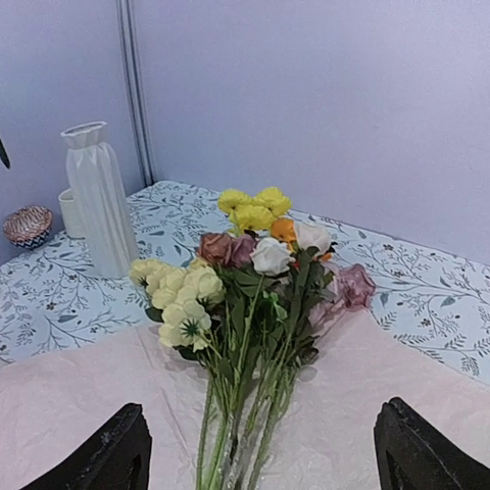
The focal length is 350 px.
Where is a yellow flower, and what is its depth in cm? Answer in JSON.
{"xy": [278, 201], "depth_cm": 55.5}
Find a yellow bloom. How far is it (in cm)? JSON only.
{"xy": [252, 216], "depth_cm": 49.2}
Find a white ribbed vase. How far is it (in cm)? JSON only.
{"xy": [91, 162], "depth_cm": 43.0}
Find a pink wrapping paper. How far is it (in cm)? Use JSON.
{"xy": [35, 408], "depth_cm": 30.4}
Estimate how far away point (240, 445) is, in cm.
27.9
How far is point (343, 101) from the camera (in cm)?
52.9
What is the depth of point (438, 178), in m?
0.492
